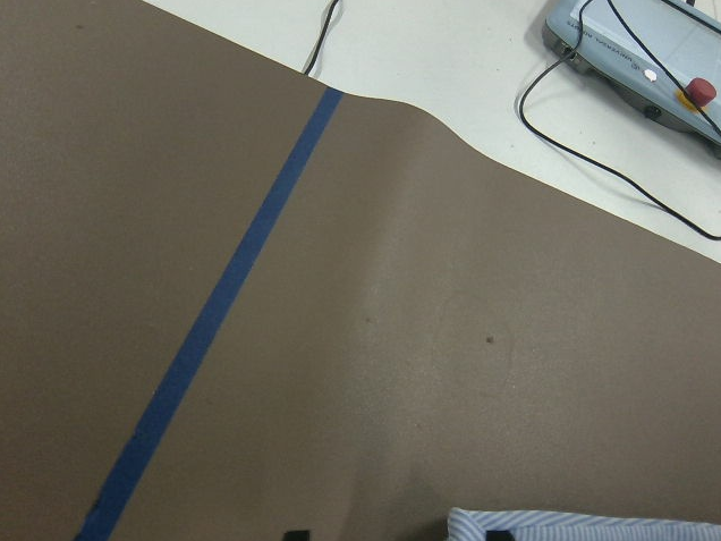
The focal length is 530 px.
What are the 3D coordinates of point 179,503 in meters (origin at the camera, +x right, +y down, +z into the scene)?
(-0.063, 0.080, 0.182)

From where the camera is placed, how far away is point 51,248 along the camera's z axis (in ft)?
0.703

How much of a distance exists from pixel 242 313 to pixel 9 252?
9.4 centimetres

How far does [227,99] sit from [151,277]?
11.3 centimetres

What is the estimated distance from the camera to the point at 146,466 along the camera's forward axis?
185mm

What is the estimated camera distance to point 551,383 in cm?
24.7

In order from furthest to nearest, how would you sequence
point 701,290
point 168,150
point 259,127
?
1. point 701,290
2. point 259,127
3. point 168,150

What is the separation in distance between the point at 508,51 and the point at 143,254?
482mm

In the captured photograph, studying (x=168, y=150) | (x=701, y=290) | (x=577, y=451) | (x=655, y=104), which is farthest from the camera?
(x=655, y=104)

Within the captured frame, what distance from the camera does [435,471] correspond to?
21.2cm

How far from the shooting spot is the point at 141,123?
258mm

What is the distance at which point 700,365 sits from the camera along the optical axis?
0.277 meters

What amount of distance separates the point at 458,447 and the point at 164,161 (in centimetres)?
18.6

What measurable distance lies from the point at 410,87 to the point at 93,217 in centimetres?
34.6

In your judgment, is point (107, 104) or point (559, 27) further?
point (559, 27)

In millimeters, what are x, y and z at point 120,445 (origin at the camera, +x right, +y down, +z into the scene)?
(-85, 62, 186)

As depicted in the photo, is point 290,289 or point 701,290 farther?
point 701,290

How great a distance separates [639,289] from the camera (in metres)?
0.293

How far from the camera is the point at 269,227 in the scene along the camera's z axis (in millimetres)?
248

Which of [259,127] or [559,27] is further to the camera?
[559,27]

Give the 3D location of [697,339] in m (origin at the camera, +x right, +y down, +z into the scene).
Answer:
(0.184, 0.038, 0.286)

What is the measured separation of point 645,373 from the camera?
10.44 inches

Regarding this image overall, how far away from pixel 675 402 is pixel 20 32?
0.378 metres
